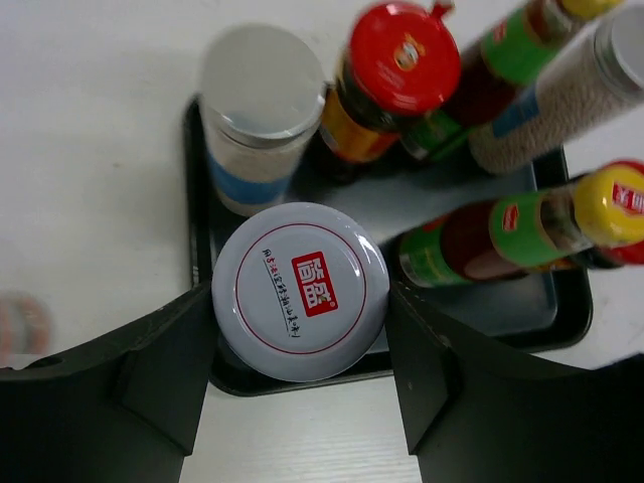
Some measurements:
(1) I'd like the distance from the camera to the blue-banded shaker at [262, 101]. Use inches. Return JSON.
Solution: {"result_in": 6.9}
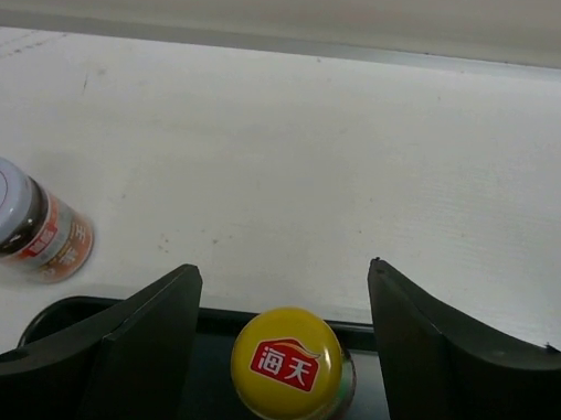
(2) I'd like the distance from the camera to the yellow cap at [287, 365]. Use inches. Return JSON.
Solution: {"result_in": 4.9}
